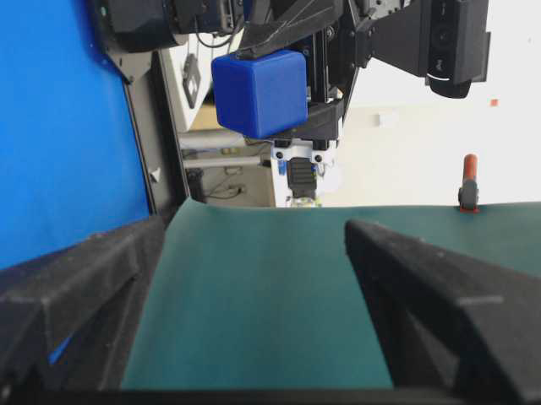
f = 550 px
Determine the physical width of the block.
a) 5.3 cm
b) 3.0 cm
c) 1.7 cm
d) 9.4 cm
a)
